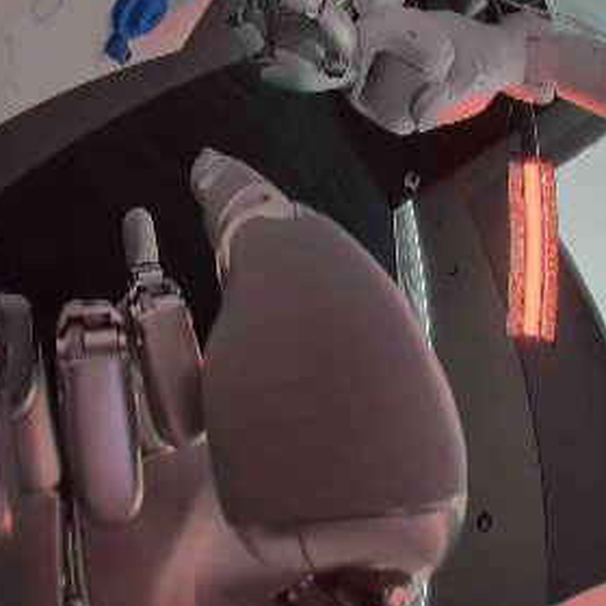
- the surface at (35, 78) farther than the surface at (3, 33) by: 5.2 cm
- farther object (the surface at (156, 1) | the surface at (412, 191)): The surface at (412, 191)
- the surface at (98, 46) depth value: 16.8 cm
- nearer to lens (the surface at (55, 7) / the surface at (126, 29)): The surface at (55, 7)
